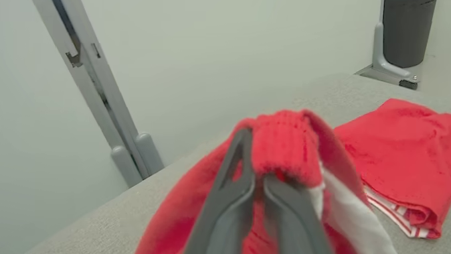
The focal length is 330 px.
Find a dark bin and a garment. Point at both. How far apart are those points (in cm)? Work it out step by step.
Dark bin: at (401, 42), depth ≈ 132.9 cm
Garment: at (411, 145), depth ≈ 45.4 cm
Gap in the image plane ≈ 53.8 cm
Depth gap = 132.9 - 45.4 = 87.5 cm
Distance = sqrt(gap in the image plane^2 + depth gap^2) = sqrt(53.8^2 + 87.5^2) = 102.7 cm
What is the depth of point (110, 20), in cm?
71.7
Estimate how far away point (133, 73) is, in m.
0.796
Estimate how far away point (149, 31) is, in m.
0.779
